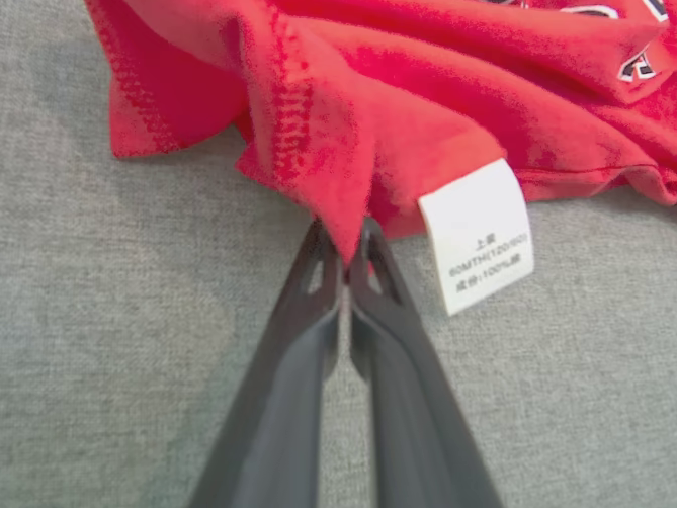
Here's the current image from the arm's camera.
Operator: I'm trying to figure out if point [582, 195] or the care label at pixel [480, 236] is closer to the camera. Which?
Robot: care label at pixel [480, 236]
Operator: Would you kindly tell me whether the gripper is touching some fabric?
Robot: Yes, the gripper is holding a piece of fabric between its fingers.
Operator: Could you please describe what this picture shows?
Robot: A dark gripper is pinching a red garment with a white label, which is lying on a grey woven-looking surface.
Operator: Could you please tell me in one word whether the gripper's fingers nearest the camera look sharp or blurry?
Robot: Blurry
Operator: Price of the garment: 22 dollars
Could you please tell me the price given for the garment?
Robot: The price given for the garment is 22 dollars.
